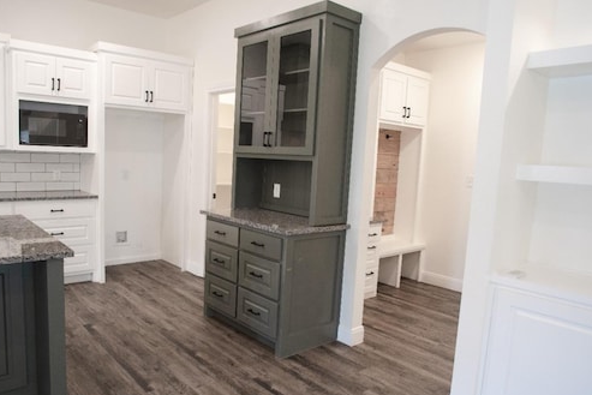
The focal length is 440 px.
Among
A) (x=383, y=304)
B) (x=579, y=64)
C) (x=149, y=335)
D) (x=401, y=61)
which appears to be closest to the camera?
(x=579, y=64)

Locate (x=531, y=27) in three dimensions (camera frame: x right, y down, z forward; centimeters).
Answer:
(114, -83, 222)

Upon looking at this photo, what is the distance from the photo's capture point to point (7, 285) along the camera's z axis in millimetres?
2156

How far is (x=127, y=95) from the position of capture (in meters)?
4.57

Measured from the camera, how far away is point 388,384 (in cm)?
286

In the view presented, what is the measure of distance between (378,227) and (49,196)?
131 inches

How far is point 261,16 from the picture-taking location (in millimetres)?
4117

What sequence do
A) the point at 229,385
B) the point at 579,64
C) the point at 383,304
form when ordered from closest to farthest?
the point at 579,64 → the point at 229,385 → the point at 383,304

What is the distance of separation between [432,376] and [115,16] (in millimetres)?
4976

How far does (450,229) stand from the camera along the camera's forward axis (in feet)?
16.9

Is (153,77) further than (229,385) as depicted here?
Yes

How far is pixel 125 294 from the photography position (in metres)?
4.24

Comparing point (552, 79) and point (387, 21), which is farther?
point (387, 21)

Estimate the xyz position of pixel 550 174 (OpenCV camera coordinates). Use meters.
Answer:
(1.18, -0.10, 2.12)

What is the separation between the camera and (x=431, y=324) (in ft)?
13.1

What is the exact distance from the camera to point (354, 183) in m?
3.38

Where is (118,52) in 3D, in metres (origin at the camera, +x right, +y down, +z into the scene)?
(-1.84, -1.50, 4.46)

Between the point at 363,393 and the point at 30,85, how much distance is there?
3.97 meters

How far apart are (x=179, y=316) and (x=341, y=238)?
1.60m

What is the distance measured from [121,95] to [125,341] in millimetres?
2586

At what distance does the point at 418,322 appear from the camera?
401cm

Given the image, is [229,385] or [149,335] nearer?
[229,385]

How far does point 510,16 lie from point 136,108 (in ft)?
12.2
